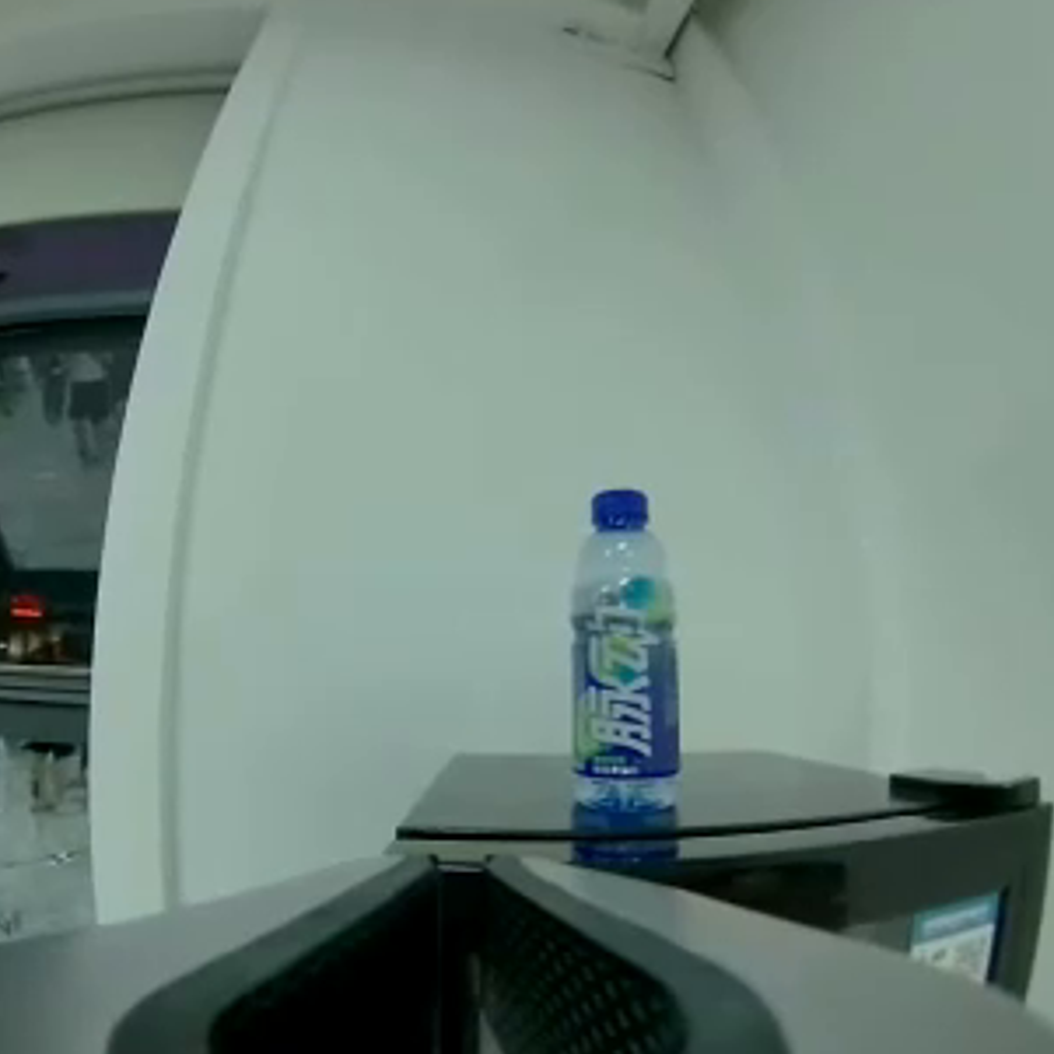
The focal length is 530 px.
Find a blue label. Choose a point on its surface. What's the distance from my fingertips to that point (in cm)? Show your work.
Where the fingertips would meet: at (437, 852), depth ≈ 10.7 cm
Blue label: at (625, 646), depth ≈ 31.8 cm
Ahead = object depth - fingertip depth = 31.8 - 10.7 = 21.1 cm
Right of the fingertips ≈ 10.3 cm
Down from the fingertips ≈ -2.7 cm
Total distance = sqrt(ahead^2 + right^2 + down^2) = sqrt(21.1^2 + 10.3^2 + (-2.7)^2) = 23.6 cm
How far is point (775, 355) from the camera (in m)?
0.815
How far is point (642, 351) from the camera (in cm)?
78.2
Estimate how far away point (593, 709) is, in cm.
32.3
